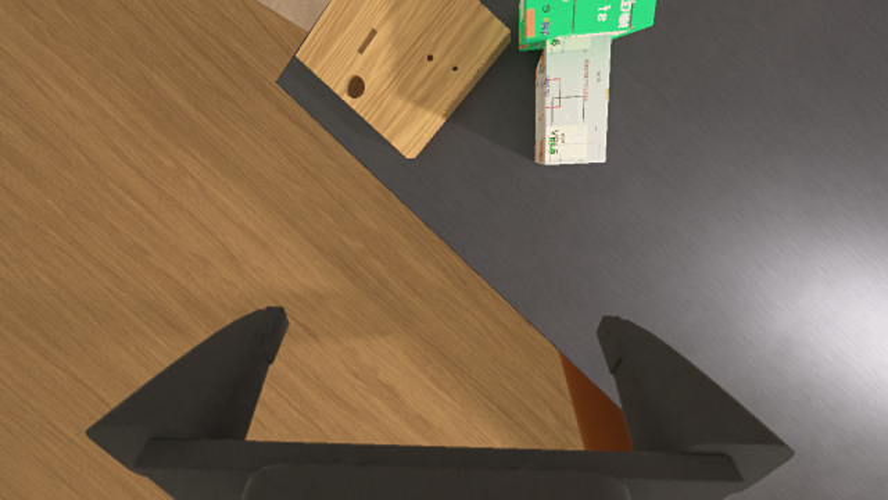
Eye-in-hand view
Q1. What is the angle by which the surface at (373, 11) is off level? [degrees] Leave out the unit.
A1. 0

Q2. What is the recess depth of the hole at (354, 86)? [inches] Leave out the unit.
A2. 1

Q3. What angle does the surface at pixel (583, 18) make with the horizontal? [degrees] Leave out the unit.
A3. 10

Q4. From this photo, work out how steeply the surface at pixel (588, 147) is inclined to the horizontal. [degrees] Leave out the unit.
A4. 0

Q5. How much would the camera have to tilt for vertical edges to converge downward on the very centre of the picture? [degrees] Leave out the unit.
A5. 17

